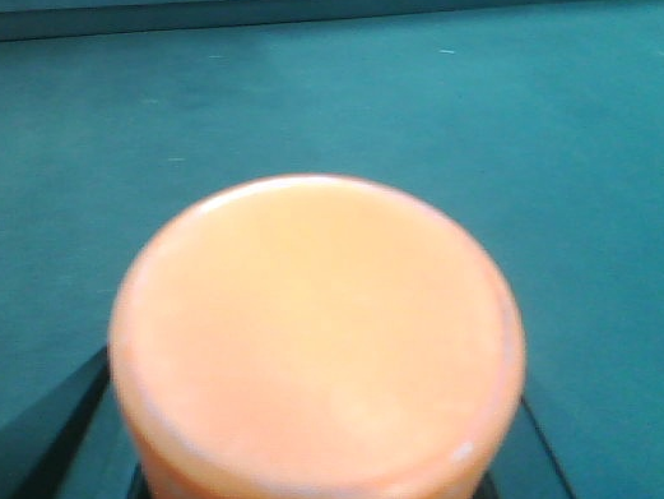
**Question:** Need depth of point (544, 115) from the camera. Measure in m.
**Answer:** ~0.758 m

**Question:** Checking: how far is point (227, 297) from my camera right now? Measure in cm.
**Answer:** ~8.3 cm

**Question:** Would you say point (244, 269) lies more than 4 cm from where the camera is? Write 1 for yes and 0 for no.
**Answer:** 1

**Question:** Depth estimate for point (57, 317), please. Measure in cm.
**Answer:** ~49.8 cm

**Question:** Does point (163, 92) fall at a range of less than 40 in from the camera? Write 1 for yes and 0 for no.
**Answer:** 1

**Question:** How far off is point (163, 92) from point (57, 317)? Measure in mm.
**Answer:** ~340 mm

